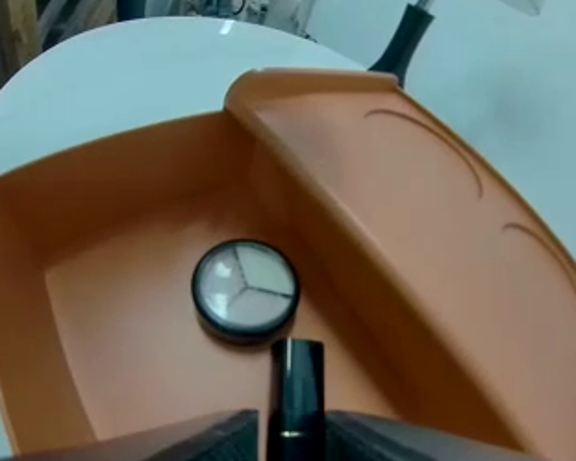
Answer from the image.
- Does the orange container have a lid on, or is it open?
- It's open
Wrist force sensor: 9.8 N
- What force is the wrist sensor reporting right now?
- The wrist force sensor reports 9.8 N.
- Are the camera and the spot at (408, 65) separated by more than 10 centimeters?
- Yes
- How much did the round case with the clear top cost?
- Can't tell from the photo
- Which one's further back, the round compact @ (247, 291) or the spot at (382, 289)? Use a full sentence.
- Of the round compact @ (247, 291) and the spot at (382, 289), the more distant from the viewpoint is the round compact @ (247, 291).
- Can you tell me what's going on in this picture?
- A robot's gripper is over an open orange container on a white table, with a round black-rimmed case and a shiny black cylindrical item in view.
